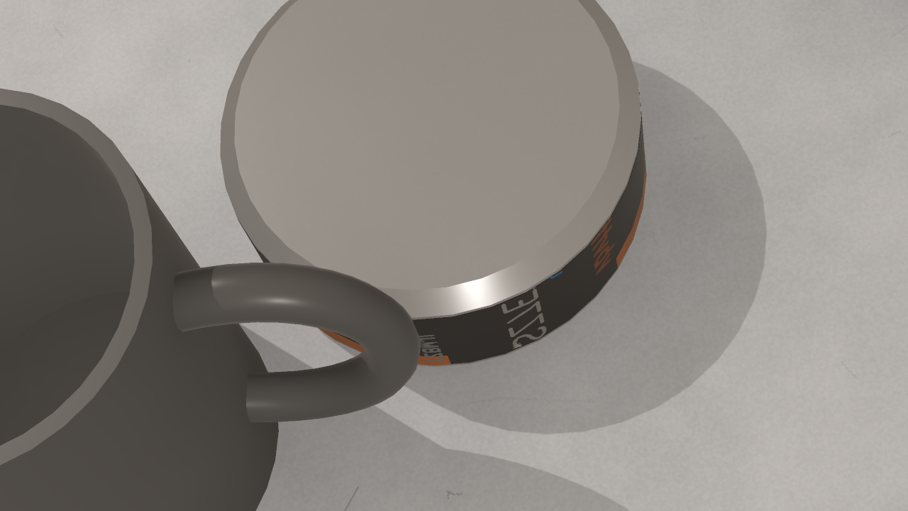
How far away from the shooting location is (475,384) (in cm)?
35.3

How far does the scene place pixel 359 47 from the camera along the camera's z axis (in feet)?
1.143

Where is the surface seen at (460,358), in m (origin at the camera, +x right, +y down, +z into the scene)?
(0.001, 0.021, 0.348)

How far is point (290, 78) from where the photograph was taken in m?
0.348

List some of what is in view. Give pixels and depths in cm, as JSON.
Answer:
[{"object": "can", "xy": [443, 159], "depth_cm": 33.5}]

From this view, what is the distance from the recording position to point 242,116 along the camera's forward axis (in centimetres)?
34.6

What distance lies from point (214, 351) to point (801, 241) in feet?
0.411

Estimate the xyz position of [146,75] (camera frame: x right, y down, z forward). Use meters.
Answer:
(-0.070, -0.041, 0.394)

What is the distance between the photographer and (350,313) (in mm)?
288

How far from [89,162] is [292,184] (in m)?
0.048

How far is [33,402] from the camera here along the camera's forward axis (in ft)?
1.184

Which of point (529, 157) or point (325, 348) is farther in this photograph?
point (325, 348)

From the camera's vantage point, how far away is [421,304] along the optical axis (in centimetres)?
32.6

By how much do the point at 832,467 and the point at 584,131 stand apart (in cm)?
8.1

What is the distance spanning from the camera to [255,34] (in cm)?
39.5

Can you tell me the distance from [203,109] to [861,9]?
14.7cm

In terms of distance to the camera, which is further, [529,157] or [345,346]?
[345,346]

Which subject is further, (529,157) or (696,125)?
(696,125)
